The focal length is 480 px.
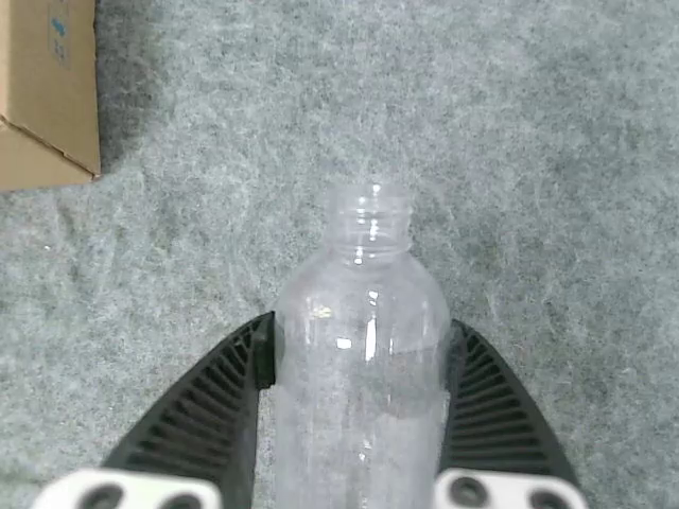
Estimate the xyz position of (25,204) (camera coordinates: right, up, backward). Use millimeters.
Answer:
(-126, 20, -186)

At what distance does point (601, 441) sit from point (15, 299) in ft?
0.726

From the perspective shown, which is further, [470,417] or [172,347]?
[172,347]

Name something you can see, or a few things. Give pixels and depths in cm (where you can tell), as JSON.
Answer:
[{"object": "clear bottle", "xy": [366, 350]}, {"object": "cardboard box", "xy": [49, 84], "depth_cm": 15.4}]

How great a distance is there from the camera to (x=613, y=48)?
0.631 ft

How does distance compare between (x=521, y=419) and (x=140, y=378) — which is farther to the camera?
(x=140, y=378)

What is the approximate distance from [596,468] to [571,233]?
3.32 inches

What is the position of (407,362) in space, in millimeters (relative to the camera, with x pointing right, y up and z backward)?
(14, -26, -118)

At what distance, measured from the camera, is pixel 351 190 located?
0.182 meters

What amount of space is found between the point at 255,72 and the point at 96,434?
15.0 cm

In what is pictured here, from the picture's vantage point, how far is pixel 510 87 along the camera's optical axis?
191mm

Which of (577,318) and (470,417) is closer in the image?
(470,417)

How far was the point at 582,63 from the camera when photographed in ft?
0.629

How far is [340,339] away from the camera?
117 mm

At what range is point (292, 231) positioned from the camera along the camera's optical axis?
18.4cm

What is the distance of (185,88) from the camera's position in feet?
0.632

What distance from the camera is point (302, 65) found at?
19.4 cm
